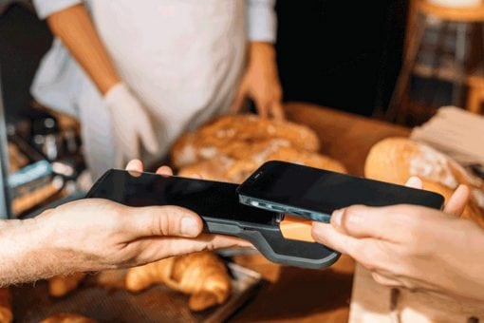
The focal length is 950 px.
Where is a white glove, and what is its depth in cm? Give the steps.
Position in the image: (129, 123)
Edges: (114, 85), (139, 157)
Size in the image = √((139 - 114)² + (157 - 85)²) = 76 px
True size ≈ 17.0 cm
Distance from the camera = focal length · true size / size in the image = 950 · 17.0 / 76 = 212.5 cm
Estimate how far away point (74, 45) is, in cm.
215.4
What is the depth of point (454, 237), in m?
1.44
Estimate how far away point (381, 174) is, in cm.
183.3
